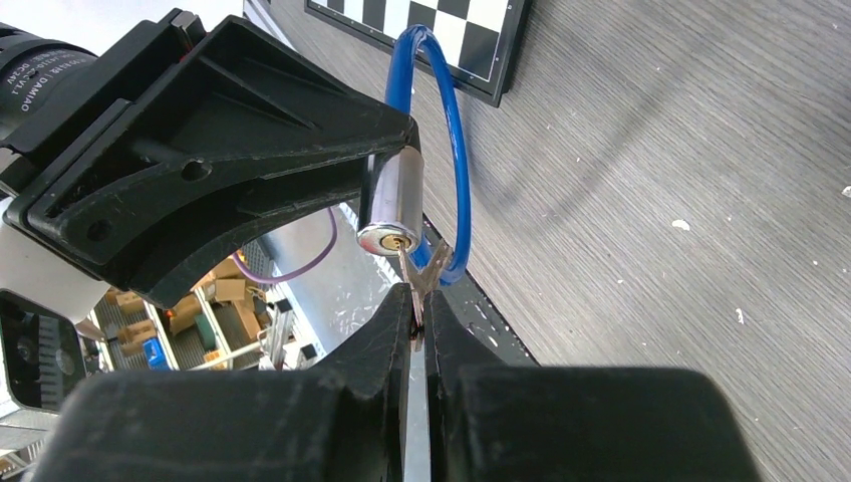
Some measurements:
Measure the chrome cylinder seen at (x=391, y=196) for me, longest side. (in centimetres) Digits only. 4.0
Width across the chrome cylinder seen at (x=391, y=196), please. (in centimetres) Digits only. 2.3
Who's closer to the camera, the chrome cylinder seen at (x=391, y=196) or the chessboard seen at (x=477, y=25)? chrome cylinder
